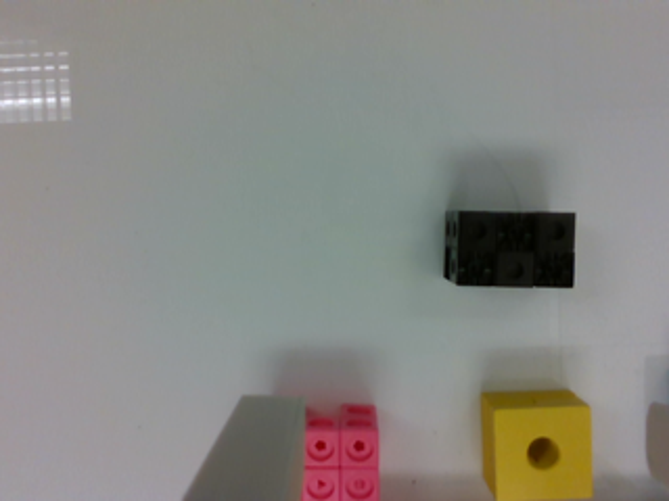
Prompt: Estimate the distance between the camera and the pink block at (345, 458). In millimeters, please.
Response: about 324 mm

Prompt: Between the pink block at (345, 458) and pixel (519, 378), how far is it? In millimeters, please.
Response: about 110 mm

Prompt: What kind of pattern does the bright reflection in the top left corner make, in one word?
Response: Grid

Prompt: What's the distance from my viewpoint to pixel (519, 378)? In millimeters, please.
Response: about 361 mm

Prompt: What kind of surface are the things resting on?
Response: They are on a smooth, pale, slightly shiny surface.

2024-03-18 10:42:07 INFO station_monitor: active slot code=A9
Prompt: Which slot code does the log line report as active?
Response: The active slot code is A9.

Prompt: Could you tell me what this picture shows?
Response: A black block made of joined cubes, some pink cubes and a yellow block with a round hole sit on a pale, glossy surface, with a grey shape at the bottom edge.

